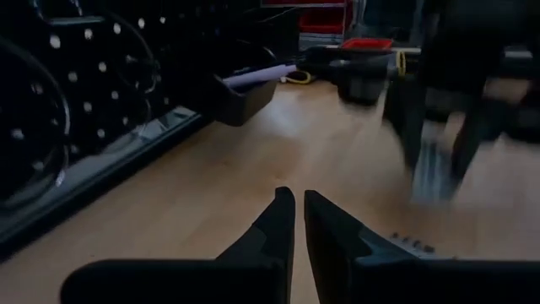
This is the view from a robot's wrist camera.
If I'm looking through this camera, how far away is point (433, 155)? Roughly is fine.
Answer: 22 cm
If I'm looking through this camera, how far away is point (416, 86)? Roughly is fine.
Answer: 24 cm
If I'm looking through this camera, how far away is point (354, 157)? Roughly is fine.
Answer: 32 cm
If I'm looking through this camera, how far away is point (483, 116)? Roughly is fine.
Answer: 22 cm
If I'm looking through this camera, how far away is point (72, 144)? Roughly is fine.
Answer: 28 cm
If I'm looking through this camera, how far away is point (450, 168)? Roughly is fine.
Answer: 21 cm
